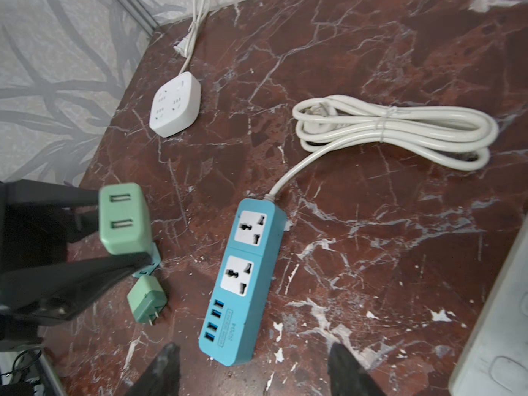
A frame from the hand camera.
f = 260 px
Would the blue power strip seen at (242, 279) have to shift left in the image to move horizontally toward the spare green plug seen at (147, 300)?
yes

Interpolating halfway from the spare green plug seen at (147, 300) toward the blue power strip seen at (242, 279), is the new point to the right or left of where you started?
right

